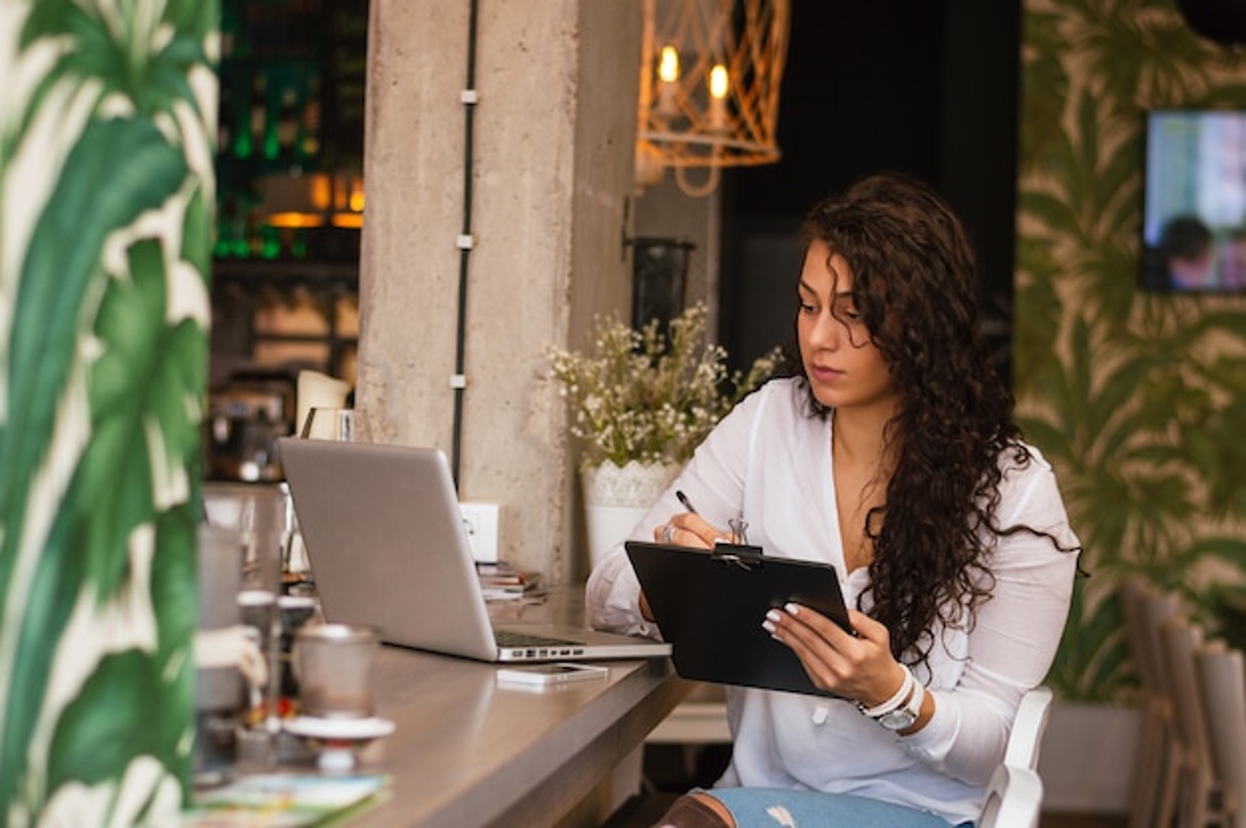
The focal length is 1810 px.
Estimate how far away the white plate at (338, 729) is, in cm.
155.8
